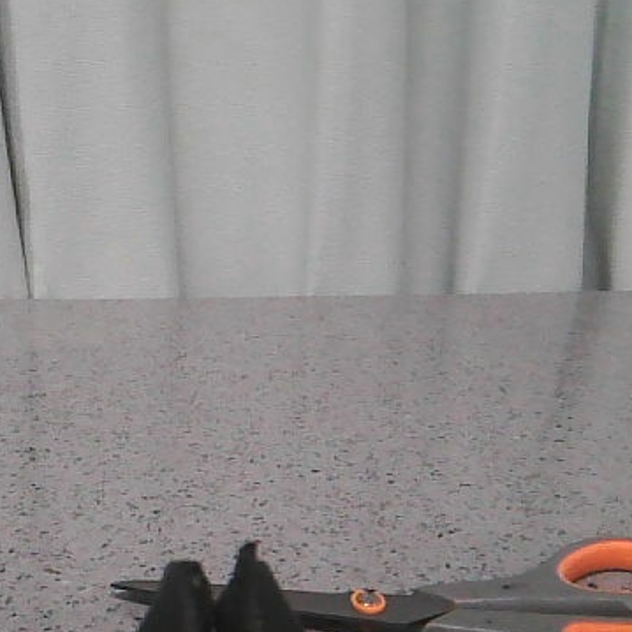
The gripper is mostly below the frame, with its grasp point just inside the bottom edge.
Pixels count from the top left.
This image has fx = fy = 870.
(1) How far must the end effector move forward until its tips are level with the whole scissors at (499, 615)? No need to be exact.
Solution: 5 inches ahead.
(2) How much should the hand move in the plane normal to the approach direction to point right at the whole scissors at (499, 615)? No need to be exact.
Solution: The alignment correction needed for the whole scissors at (499, 615) in the end effector's frame is 3 inches to the right and 3 inches down.
